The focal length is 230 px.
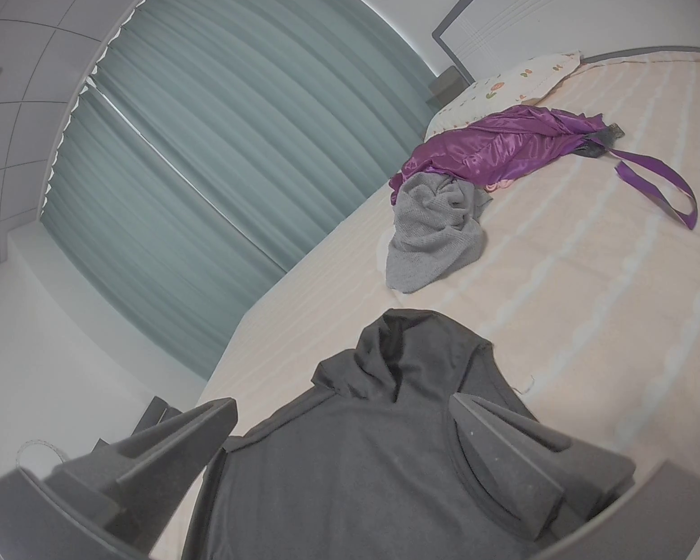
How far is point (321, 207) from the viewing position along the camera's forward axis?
1.513m

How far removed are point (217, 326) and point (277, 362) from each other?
168.9 centimetres

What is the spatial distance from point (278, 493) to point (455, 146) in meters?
0.608

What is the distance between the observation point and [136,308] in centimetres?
172.1

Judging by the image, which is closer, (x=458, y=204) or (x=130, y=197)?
(x=458, y=204)

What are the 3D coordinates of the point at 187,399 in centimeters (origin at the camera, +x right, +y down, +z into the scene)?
(-161.2, 118.6, 184.4)

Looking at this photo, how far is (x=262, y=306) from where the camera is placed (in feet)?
3.886

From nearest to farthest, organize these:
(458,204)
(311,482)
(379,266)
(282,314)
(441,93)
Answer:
(311,482) < (458,204) < (379,266) < (282,314) < (441,93)

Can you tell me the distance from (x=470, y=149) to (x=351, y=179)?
1.176 m

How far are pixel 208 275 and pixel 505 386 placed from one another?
194.7 centimetres

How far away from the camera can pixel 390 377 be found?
0.238m

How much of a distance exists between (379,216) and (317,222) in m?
0.842

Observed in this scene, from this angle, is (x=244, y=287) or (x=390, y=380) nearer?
(x=390, y=380)

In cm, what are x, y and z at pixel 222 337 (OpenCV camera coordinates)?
(-116.7, 52.4, 191.7)

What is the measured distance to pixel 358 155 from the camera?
138.9 cm

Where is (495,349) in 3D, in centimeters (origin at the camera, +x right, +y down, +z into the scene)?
(13.6, 6.4, 19.3)

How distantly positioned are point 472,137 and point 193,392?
2792 millimetres

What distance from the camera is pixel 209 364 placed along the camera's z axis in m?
2.049

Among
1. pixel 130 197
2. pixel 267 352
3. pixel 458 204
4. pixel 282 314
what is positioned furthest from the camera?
pixel 130 197

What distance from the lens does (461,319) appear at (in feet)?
0.809

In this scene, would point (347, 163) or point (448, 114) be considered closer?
point (448, 114)

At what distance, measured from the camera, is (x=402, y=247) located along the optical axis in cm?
35.4

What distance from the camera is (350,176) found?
1.442 meters
